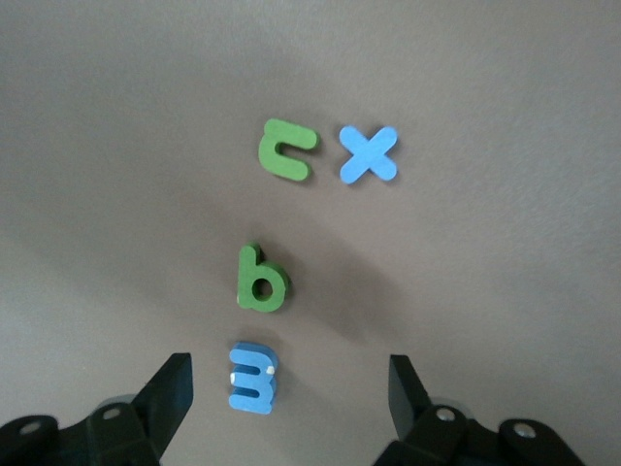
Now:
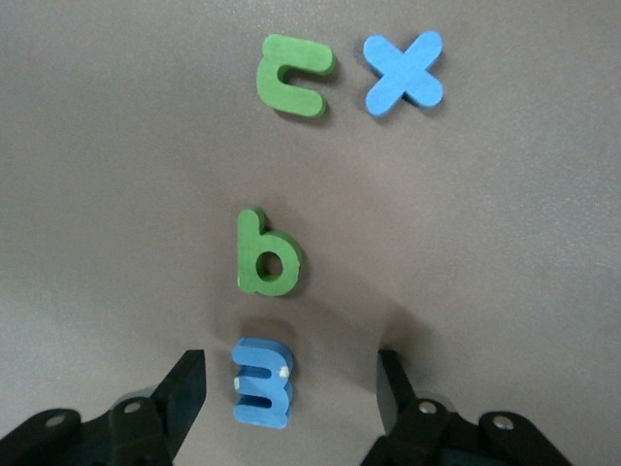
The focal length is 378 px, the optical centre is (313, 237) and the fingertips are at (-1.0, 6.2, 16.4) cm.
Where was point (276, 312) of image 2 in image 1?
[266, 323]
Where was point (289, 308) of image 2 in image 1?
[277, 320]
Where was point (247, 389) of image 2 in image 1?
[240, 383]
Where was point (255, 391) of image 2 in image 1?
[247, 384]
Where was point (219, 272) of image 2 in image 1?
[223, 291]
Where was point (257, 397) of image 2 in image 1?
[248, 389]
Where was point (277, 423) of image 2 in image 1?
[263, 410]
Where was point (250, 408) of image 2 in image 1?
[242, 397]
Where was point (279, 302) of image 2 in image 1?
[269, 316]
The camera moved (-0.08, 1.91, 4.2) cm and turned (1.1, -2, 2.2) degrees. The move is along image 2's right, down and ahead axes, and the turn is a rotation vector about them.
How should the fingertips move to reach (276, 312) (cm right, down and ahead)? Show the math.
Same point in image 1: (266, 323)
Lens distortion: small
Without the rotation = (266, 323) rotated by (-1.1, 2, -2.2) degrees = (283, 332)
Disparity in y = 332 − 312 = 20 px
Pixels from centre = 332 − 237 = 95 px
Depth = (focal length × move down − pixels from centre × move ahead) ÷ disparity = (378 × 1.91 − 95 × 4.2) ÷ 20 = (721.98 − 399) ÷ 20 = 322.98 ÷ 20 = 16.1 cm
Right of the camera = (x − centre x) × depth ÷ focal length = (276 − 313) × 16.1 ÷ 378 = -1.6 cm
Down from the camera = (y − centre y) × depth ÷ focal length = (312 − 237) × 16.1 ÷ 378 = 3.2 cm
From the fingertips = (right, down, depth) − fingertips = (-1.6, 3.2, 16.1) − (-1.0, 6.2, 16.4) = (-0.6, -3.0, -0.3) cm
Would closing now pinch that exact spot? no
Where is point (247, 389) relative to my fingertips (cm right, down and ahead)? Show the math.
Same point in image 1: (240, 383)
Lens distortion: small
Without the rotation = (240, 383) rotated by (-1.1, 2, -2.2) degrees = (259, 393)
Disparity in x = 259 − 247 = 12 px
Pixels from centre = 259 − 313 = -54 px
Depth = (focal length × move right − pixels from centre × move ahead) ÷ disparity = (378 × (-0.08) − (-54) × 4.2) ÷ 12 = (-30.24 − (-226.8)) ÷ 12 = 196.56 ÷ 12 = 16.4 cm
Right of the camera = (x − centre x) × depth ÷ focal length = (247 − 313) × 16.4 ÷ 378 = -2.9 cm
Down from the camera = (y − centre y) × depth ÷ focal length = (389 − 237) × 16.4 ÷ 378 = 6.6 cm
From the fingertips = (right, down, depth) − fingertips = (-2.9, 6.6, 16.4) − (-1.0, 6.2, 16.4) = (-1.9, 0.4, 0.0) cm
Would closing now pinch that exact spot? yes
